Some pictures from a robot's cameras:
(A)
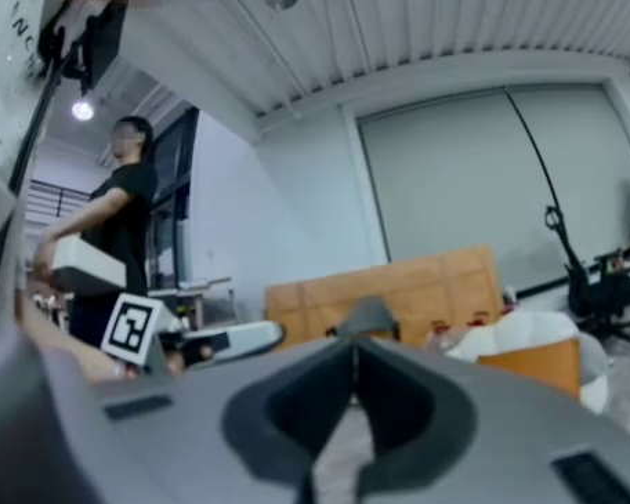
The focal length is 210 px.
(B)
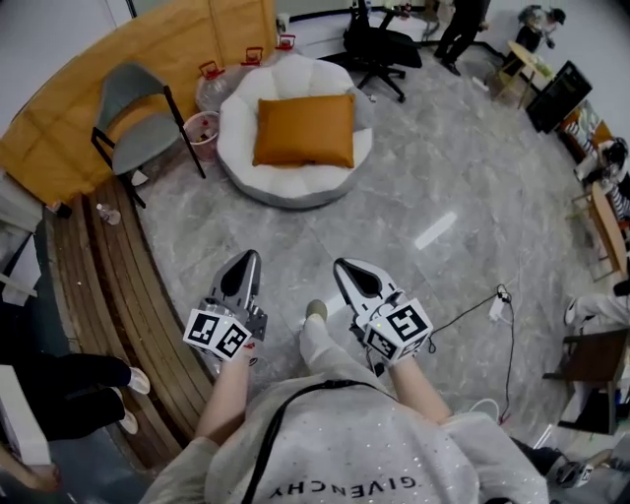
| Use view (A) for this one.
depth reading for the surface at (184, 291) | 1.62 meters |
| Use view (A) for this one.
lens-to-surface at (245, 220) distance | 2.27 meters |
